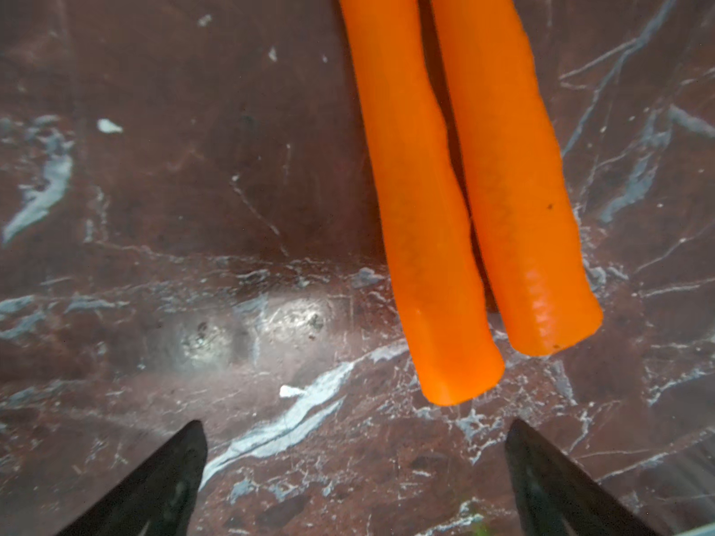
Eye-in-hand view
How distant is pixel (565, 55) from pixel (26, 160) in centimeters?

approximately 15.9 cm

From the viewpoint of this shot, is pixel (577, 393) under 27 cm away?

yes

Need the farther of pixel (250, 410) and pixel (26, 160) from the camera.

pixel (250, 410)

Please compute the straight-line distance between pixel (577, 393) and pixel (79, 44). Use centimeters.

approximately 21.7 cm

